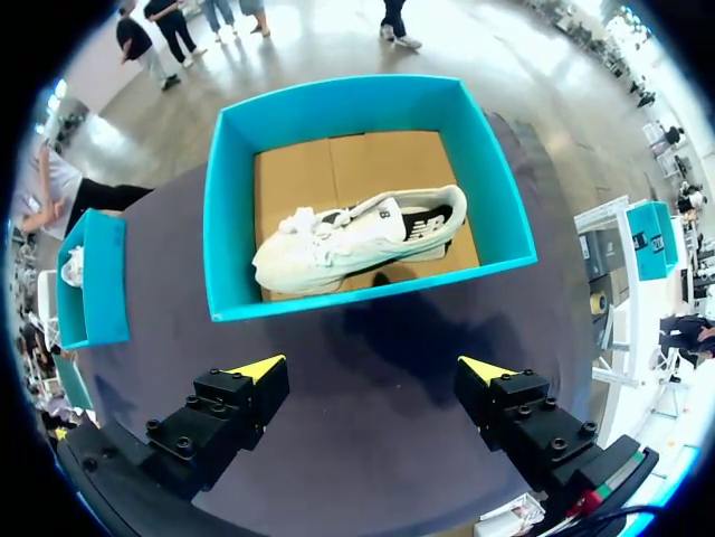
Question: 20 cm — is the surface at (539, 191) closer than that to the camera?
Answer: no

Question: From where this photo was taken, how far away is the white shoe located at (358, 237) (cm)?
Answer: 25.4 cm

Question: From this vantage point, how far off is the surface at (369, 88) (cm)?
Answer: 26.4 cm

